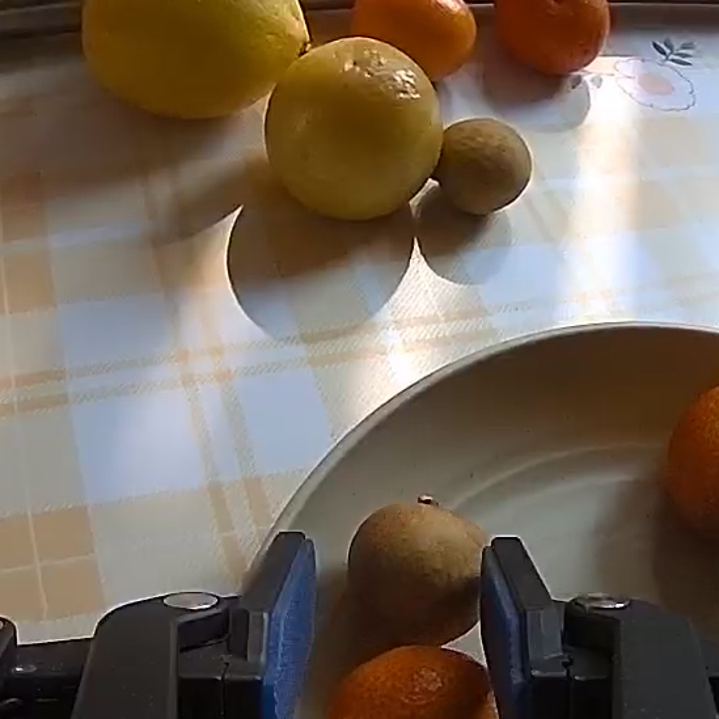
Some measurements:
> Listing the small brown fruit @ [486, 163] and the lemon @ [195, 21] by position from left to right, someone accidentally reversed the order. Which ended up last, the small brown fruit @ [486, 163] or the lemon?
the lemon
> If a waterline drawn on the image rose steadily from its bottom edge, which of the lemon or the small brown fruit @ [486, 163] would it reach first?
the small brown fruit
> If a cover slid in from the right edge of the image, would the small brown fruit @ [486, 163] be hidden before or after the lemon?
before
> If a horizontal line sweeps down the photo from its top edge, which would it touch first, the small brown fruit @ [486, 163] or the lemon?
the lemon
